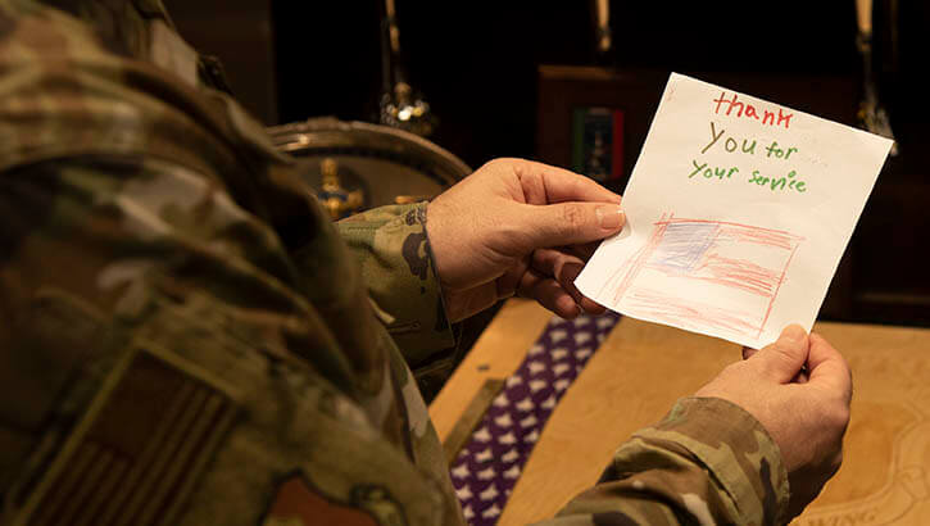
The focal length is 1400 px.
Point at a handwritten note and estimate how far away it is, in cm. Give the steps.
Location: (734, 214)
Opposite edges: (611, 307), (849, 127)
Size in the image = √((849 − 611)² + (307 − 127)²) = 298 px
Physical size ≈ 18.0 cm
Distance = focal length × physical size / size in the image = 1400 × 18.0 / 298 = 84.6 cm
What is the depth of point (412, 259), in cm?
87.1
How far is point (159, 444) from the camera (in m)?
0.564
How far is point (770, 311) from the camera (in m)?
0.809
